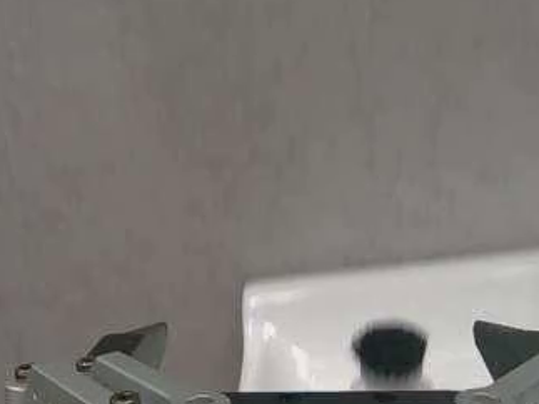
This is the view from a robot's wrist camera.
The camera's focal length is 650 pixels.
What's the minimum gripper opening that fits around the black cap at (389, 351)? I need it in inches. 1.2 inches.
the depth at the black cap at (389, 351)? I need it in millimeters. 274 millimeters.
